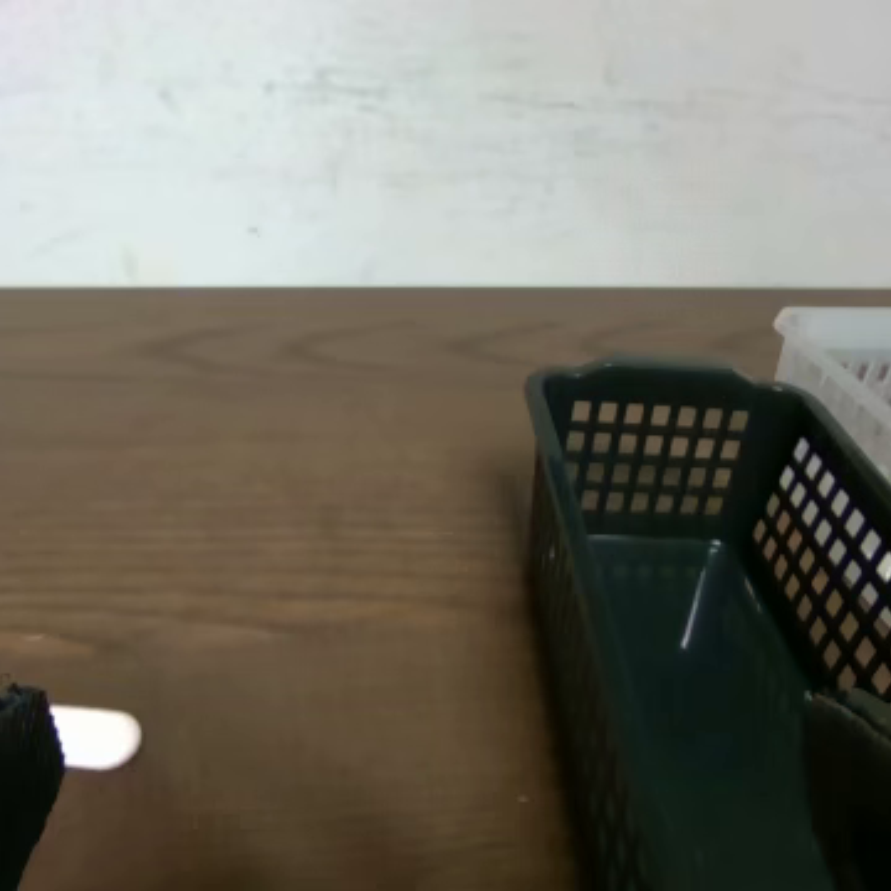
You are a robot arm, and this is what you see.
Question: Give me the fingertip distance to the dark green basket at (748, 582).
(1) 0.445 m (2) 0.218 m (3) 0.152 m (4) 0.311 m
Answer: (4) 0.311 m

